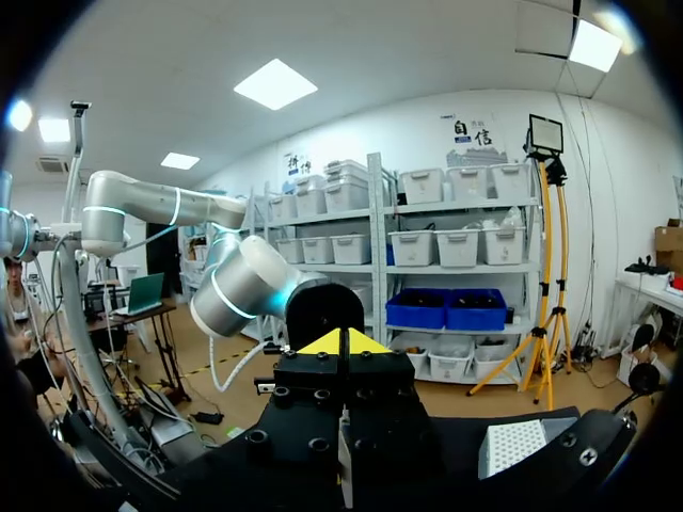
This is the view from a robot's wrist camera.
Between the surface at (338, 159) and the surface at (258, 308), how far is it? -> ~231.2 cm
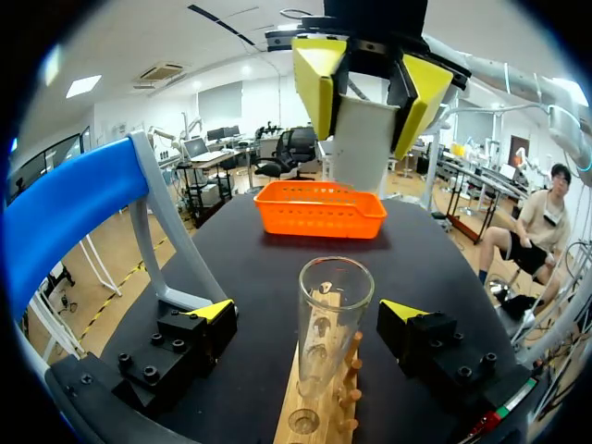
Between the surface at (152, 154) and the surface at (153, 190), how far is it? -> ~3.9 cm
